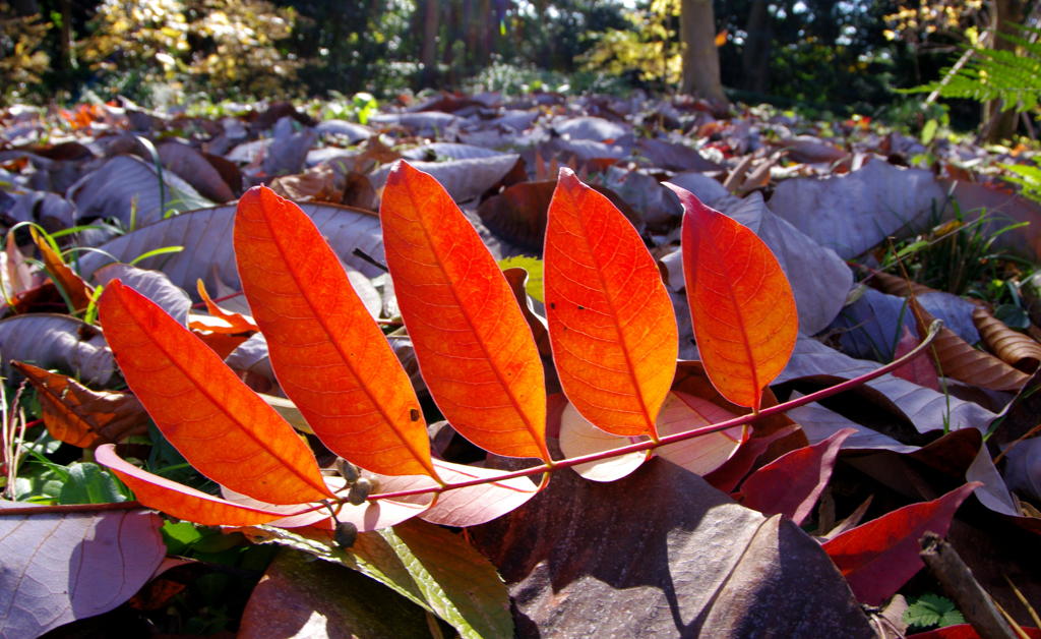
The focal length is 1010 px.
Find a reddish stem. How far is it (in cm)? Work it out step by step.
Location: (681, 434)
Edge pixels: (369, 498), (939, 331)
Span in the image = sqrt((939 - 369)**2 + (498 - 331)**2) = 594 px
Physical span ~ 15.2 cm
Distance from the camera = focal length * physical span / span in the image = 1010 * 15.2 / 594 = 25.8 cm
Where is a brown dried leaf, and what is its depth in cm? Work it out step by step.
Location: (661, 563)
Edge pixels: (471, 538), (846, 588)
Span in the image = sqrt((846 - 471)**2 + (588 - 538)**2) = 378 px
Physical span ~ 9.4 cm
Distance from the camera = focal length * physical span / span in the image = 1010 * 9.4 / 378 = 25.1 cm
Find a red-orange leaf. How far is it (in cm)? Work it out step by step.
Location: (464, 321)
Edge pixels: (396, 166), (522, 456)
Span in the image = sqrt((522 - 396)**2 + (456 - 166)**2) = 316 px
Physical span ~ 7.4 cm
Distance from the camera = focal length * physical span / span in the image = 1010 * 7.4 / 316 = 23.7 cm
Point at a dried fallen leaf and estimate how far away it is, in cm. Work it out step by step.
Location: (84, 410)
Edge pixels: (12, 365), (143, 432)
Span in the image = sqrt((143 - 12)**2 + (432 - 365)**2) = 147 px
Physical span ~ 5.2 cm
Distance from the camera = focal length * physical span / span in the image = 1010 * 5.2 / 147 = 35.7 cm
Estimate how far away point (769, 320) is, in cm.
25.0
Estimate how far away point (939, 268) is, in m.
0.523
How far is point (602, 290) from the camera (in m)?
0.241
